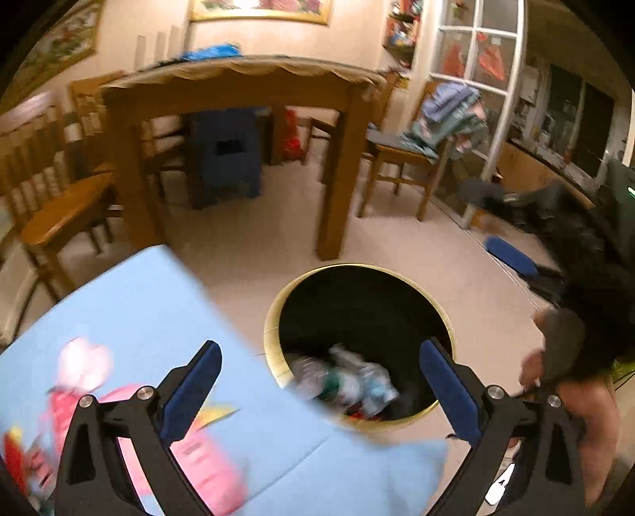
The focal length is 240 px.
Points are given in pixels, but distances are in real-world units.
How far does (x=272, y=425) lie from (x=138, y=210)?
2.501 ft

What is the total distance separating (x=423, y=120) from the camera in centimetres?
110.1

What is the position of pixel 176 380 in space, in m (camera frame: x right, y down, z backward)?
(-0.053, 0.039, -0.073)

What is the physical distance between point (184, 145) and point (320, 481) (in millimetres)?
1348

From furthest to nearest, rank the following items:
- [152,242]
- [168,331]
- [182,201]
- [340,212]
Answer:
[182,201] > [340,212] > [152,242] > [168,331]

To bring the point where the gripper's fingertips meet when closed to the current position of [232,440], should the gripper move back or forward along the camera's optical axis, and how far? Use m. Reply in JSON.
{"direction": "forward", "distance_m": 0.024}

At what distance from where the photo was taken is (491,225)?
5.404 feet

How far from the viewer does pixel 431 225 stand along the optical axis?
1.450 metres

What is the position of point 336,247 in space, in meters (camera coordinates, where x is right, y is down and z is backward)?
(0.073, -0.111, -1.017)

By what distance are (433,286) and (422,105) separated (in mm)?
1142

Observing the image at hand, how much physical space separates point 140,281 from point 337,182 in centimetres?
69.4

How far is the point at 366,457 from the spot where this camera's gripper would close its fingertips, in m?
0.124

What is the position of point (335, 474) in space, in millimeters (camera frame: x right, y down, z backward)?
(13, 157, -143)

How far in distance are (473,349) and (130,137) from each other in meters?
1.372

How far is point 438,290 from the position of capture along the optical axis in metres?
1.012

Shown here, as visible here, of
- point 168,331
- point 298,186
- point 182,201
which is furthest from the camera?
point 298,186

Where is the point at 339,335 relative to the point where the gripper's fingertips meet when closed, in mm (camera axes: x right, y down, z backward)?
(38, 82, -320)

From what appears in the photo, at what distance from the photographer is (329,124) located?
4.737ft

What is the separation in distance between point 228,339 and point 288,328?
0.394 feet

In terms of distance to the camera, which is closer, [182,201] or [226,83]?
[226,83]

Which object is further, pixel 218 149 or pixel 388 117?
pixel 388 117

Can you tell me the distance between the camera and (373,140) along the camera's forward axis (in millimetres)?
1122

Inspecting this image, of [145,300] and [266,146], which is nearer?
[145,300]

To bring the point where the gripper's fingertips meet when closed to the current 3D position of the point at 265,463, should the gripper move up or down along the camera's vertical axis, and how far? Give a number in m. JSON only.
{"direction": "down", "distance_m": 0.112}

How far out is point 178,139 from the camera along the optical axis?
94.5cm

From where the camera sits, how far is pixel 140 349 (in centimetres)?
19.3

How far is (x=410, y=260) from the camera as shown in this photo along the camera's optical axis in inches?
44.87
